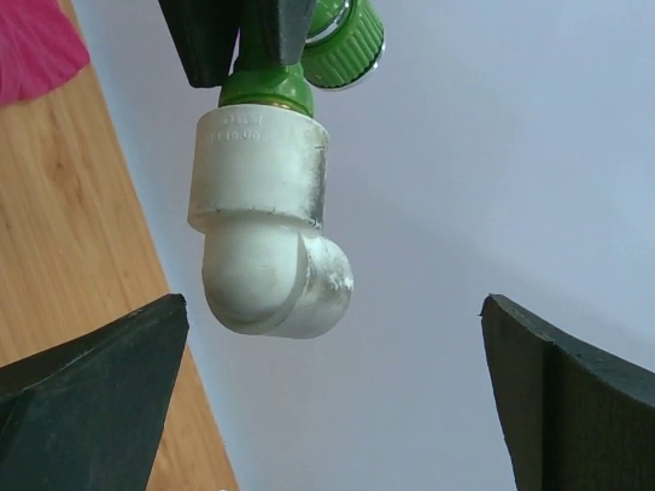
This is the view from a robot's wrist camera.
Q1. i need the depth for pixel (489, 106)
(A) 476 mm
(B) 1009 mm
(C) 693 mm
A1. C

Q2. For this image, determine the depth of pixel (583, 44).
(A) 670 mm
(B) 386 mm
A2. A

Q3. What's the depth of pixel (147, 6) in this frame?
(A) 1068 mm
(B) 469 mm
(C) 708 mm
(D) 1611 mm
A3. C

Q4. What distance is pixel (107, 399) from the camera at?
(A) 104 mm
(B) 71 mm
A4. A

